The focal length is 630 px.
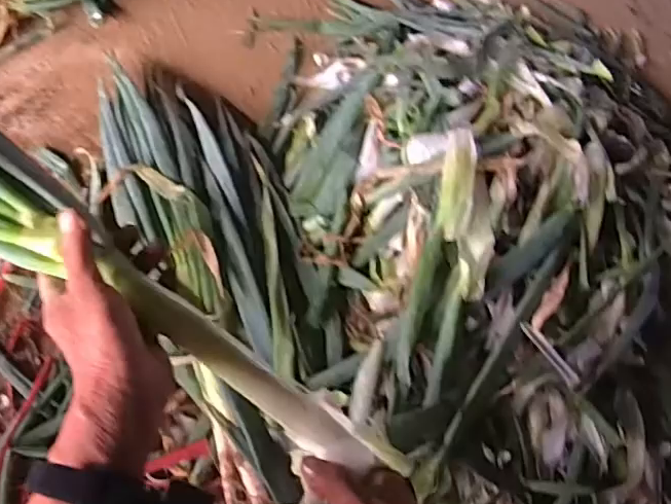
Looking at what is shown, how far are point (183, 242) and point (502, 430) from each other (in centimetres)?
58.3

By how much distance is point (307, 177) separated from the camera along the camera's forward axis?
3.626 feet

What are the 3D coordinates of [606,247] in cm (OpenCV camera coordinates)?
(46.5, -1.3, 99.7)

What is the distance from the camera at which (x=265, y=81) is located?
1.347 meters

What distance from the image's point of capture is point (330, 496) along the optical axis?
0.409 meters

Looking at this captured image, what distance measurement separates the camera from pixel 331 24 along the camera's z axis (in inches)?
59.50

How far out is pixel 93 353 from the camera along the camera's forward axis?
13.54 inches

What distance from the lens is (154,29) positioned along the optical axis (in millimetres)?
1398

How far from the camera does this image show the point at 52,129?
1.163 m

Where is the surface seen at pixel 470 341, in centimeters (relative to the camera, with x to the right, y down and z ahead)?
(20.9, 12.9, 93.3)

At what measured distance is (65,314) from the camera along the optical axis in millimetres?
364

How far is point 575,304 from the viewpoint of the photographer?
37.39 inches

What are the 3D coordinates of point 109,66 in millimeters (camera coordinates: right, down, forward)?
(-457, -397, 1226)

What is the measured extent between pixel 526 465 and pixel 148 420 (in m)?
0.732
